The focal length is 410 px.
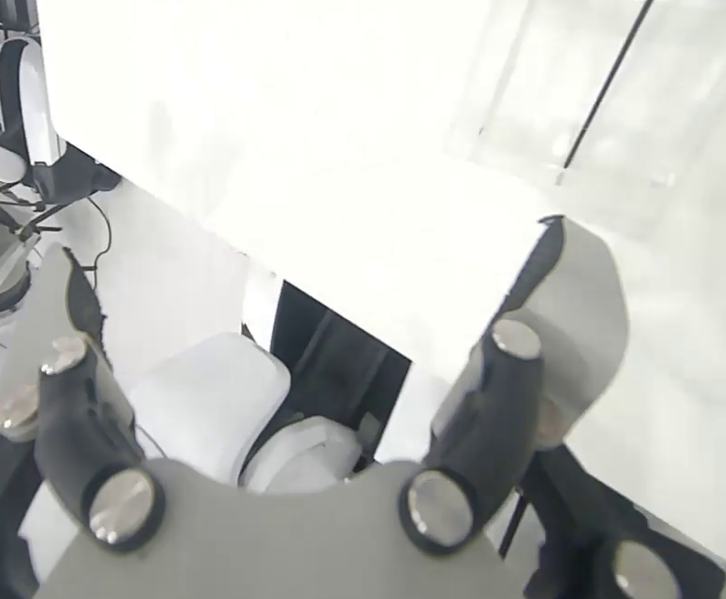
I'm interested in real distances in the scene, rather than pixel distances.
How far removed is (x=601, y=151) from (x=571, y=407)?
0.179m

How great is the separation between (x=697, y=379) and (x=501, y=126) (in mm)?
161

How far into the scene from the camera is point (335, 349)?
2.857ft

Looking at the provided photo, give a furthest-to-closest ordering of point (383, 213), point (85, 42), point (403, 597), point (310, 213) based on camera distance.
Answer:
point (85, 42) → point (310, 213) → point (383, 213) → point (403, 597)

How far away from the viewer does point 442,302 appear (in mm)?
307

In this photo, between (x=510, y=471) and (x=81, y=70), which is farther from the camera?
(x=81, y=70)

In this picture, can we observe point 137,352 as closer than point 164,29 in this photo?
No

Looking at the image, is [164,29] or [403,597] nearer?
[403,597]

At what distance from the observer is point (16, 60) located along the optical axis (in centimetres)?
111.6

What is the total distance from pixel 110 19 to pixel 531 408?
0.579m

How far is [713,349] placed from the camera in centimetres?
22.5

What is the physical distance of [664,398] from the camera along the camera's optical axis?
0.249m

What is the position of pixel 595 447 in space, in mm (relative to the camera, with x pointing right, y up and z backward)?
(136, -82, -283)

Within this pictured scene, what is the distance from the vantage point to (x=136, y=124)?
1.507 ft

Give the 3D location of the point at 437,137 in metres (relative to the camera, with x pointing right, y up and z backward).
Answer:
(0.048, 0.107, -0.258)

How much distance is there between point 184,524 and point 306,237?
31.2 cm

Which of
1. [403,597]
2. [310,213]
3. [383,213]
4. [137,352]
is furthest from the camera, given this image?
[137,352]

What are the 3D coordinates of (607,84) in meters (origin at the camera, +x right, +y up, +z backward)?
(0.120, 0.107, -0.196)

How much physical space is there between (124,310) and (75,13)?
70.85 inches

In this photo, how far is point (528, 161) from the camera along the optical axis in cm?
23.3

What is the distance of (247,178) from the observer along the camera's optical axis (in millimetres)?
385

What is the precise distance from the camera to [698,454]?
9.91 inches

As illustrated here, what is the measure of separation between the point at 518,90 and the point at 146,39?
0.403 metres
